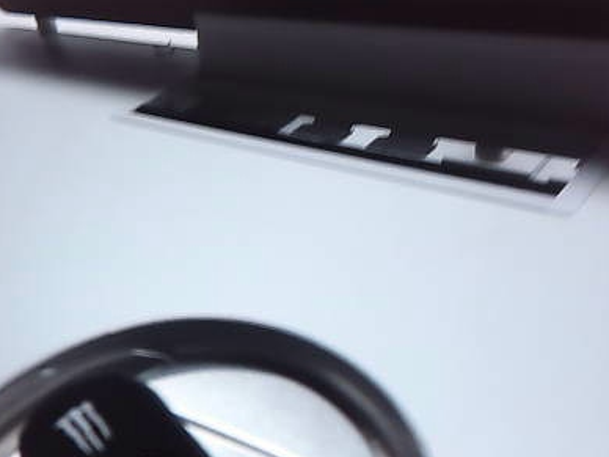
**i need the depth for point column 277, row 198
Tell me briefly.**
45.5 centimetres.

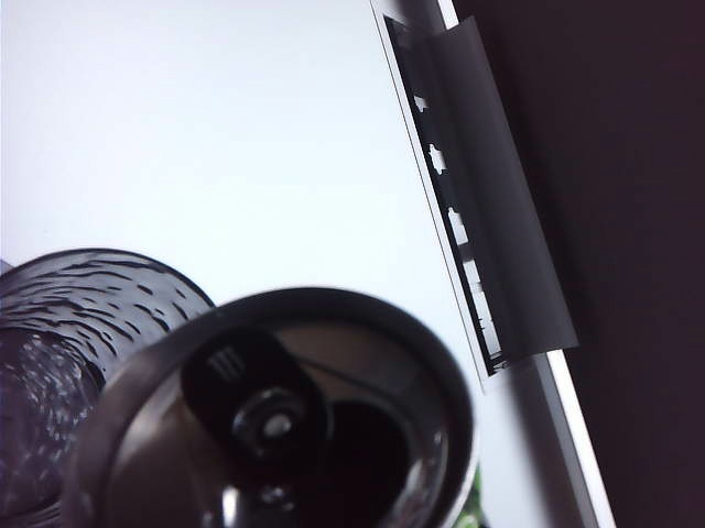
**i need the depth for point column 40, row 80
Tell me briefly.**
23.1 centimetres.

